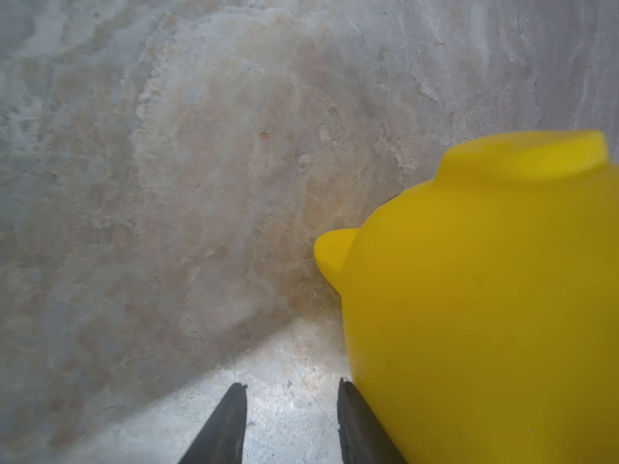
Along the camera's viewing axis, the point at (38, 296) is 8.0 centimetres out.
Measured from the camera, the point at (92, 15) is 8.7 centimetres away.
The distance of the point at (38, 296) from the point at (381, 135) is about 15.6 centimetres.
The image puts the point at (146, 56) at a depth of 9.4 centimetres.
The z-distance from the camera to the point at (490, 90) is 17.7 centimetres.
